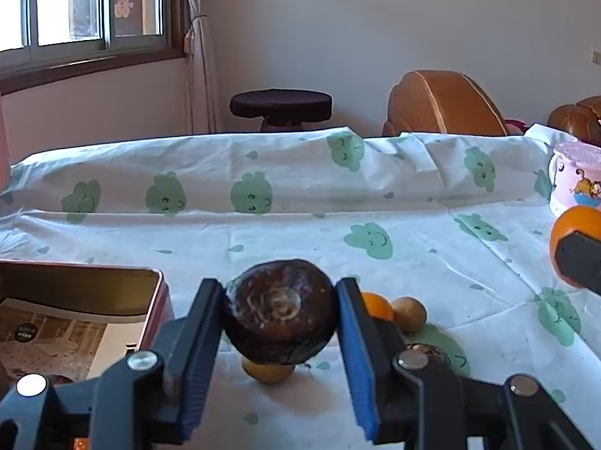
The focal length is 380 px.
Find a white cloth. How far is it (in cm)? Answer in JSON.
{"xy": [289, 216], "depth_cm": 38.5}
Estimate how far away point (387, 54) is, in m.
2.295
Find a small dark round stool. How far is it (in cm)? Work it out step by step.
Pixel: (281, 106)
Edge pixels: (230, 110), (332, 110)
Apparent span = 332 - 230 = 102 px
Physical span ≈ 57.6 cm
Distance = focal length · physical span / apparent span = 380 · 57.6 / 102 = 214.6 cm
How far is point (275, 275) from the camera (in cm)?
11.6
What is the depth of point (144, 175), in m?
0.394
